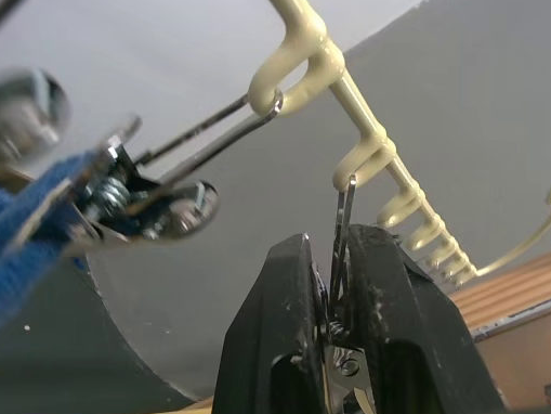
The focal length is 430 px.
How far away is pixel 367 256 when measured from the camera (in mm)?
80

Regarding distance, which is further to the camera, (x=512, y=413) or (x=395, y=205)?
(x=395, y=205)

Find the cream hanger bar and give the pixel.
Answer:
(309, 49)

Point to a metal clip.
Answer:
[341, 286]

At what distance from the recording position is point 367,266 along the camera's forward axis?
0.08 metres

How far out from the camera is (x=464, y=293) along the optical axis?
452 mm

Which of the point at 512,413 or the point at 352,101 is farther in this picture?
the point at 352,101

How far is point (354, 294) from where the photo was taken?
76 millimetres

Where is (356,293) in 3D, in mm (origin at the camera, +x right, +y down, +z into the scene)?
(14, 15, 74)

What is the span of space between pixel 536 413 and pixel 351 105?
0.353 ft

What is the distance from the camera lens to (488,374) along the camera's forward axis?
2.36 inches

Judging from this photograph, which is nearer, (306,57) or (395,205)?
(306,57)

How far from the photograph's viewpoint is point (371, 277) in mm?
72

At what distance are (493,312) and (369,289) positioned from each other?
0.43m

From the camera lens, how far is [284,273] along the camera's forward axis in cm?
8.0

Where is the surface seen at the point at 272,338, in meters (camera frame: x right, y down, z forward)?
(0.000, 0.020, 0.066)

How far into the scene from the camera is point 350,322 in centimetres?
8.3

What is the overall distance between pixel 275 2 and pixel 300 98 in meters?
0.03
